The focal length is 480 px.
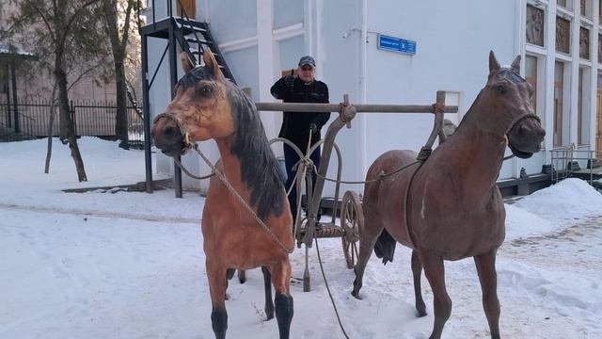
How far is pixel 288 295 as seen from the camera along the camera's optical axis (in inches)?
116

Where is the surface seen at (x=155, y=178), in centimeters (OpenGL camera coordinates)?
(-403, -25, -1318)

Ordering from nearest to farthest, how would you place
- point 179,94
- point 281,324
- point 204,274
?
point 179,94
point 281,324
point 204,274

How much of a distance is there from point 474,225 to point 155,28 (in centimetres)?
947

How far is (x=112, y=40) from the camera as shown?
1301 cm

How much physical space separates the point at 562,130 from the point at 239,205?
14614mm

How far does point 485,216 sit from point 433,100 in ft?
23.7

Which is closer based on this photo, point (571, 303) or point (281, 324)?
point (281, 324)

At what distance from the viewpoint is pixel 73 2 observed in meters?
11.9

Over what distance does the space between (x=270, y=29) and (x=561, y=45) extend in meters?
9.82

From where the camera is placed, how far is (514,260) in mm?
5840

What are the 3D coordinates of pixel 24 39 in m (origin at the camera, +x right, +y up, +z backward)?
(-8.52, 4.02, -14.68)

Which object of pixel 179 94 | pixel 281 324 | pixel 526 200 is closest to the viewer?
pixel 179 94

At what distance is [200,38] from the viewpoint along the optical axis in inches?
436

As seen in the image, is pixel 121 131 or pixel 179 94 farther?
pixel 121 131

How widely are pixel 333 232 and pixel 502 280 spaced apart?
1.84 m

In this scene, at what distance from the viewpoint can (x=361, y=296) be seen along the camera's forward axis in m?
4.54

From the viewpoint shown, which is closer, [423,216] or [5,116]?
[423,216]

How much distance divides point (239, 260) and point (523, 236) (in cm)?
602

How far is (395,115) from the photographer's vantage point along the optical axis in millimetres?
9031

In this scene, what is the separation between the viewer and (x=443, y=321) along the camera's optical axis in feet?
10.3

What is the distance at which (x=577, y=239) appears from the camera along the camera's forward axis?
290 inches

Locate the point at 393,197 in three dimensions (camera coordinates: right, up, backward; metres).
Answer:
(0.72, -0.21, -3.68)
